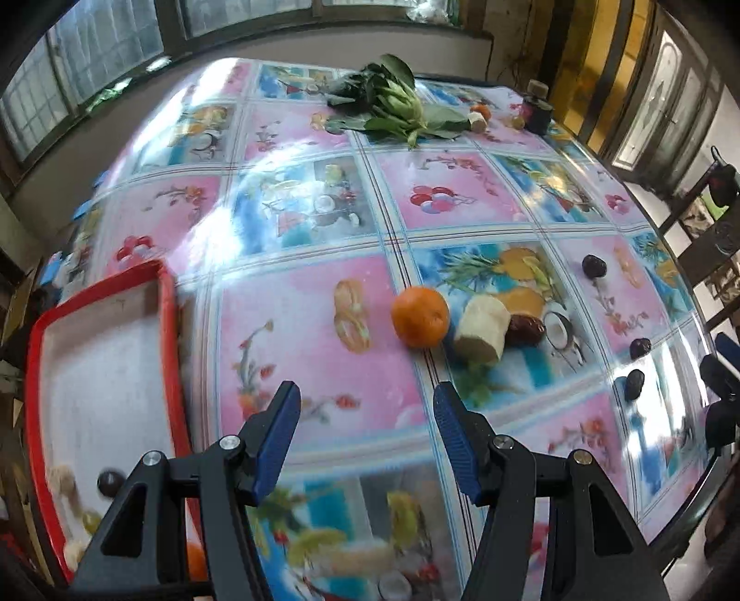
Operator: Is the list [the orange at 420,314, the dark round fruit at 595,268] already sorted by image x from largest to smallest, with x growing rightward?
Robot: no
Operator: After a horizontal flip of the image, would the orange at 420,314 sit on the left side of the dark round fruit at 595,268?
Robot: no
